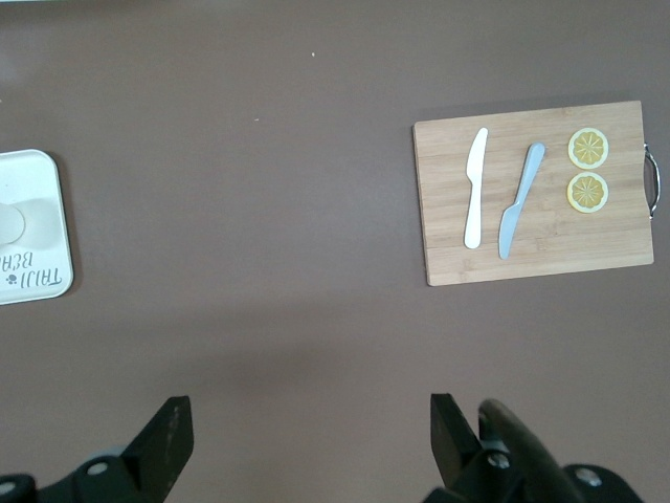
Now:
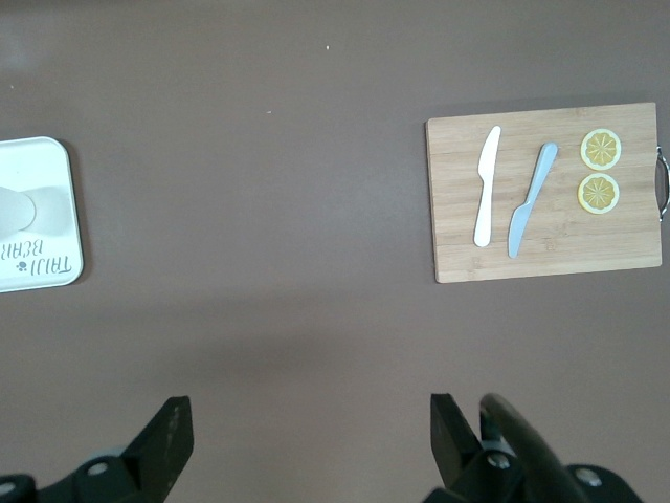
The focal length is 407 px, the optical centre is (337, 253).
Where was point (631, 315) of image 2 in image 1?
[626, 314]
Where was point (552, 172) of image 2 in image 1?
[540, 172]
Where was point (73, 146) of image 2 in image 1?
[62, 157]
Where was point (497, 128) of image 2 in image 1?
[484, 130]
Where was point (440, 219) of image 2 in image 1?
[429, 222]
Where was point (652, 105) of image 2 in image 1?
[638, 103]
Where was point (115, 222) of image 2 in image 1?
[105, 233]
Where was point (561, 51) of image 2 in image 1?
[545, 53]
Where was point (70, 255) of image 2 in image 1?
[60, 266]
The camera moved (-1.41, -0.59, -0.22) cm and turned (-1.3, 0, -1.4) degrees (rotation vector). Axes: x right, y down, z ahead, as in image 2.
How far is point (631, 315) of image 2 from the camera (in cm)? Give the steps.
In image 1: (626, 314)
Lens distortion: small
With the camera's turn undone = (626, 314) rotated by (1.3, 0, 1.4) degrees = (624, 312)
Disparity in x = 624 - 631 = -7 px, too small to triangulate
Depth by eye ≈ 60.2 cm
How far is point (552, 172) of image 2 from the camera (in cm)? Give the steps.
In image 1: (540, 172)
Lens distortion: small
With the camera's turn undone = (540, 172) rotated by (1.3, 0, 1.4) degrees = (543, 167)
Disparity in x = 543 - 552 = -9 px, too small to triangulate
Depth by eye ≈ 58.3 cm
